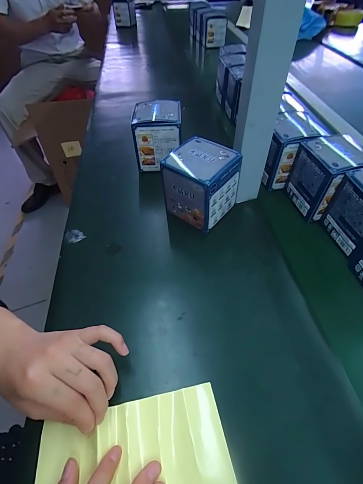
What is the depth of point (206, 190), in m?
0.343
